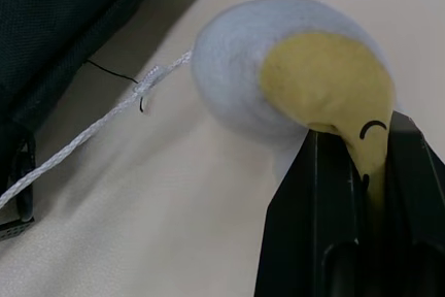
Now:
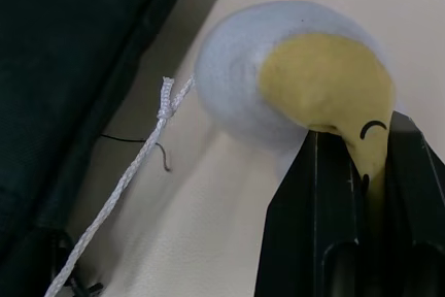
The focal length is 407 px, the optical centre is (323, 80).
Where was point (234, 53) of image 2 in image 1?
moved
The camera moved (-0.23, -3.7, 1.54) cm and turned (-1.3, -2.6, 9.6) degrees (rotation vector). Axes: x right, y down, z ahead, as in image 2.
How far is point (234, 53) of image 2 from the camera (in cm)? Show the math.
In image 1: it moved, so can't triangulate
Depth ~ 9.6 cm
